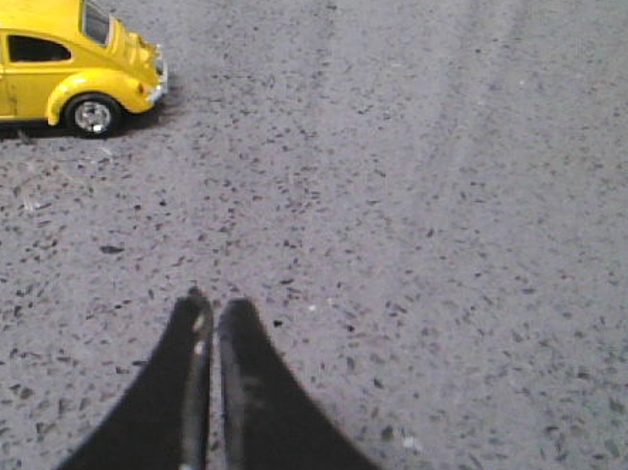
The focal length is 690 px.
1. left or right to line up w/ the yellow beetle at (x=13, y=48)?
left
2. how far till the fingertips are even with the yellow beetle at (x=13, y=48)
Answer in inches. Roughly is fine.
5 in
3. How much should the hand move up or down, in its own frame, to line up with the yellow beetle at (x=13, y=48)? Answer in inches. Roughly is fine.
up by 1 in
